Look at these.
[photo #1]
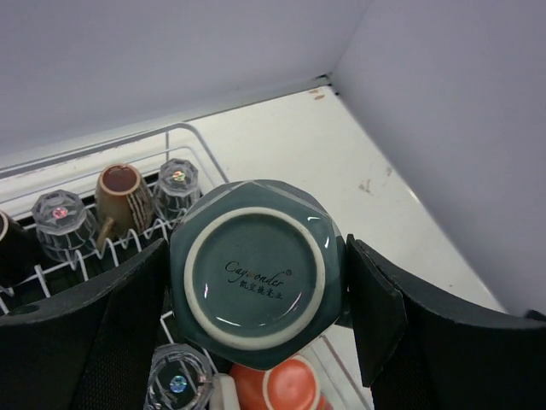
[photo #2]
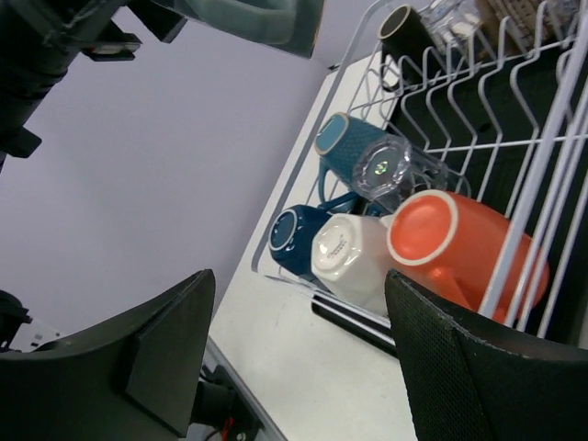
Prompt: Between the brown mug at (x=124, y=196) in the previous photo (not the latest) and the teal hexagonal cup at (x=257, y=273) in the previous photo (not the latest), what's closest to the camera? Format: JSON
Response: {"value": "teal hexagonal cup"}

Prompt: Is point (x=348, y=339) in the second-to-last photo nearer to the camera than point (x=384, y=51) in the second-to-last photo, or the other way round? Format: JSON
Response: {"value": "point (x=348, y=339) in the second-to-last photo"}

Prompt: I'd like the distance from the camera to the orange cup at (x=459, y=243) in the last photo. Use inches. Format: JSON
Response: {"value_in": 8.7}

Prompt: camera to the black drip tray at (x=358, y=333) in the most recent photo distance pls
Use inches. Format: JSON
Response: {"value_in": 16.5}

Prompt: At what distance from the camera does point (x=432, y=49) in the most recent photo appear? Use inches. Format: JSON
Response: {"value_in": 16.0}

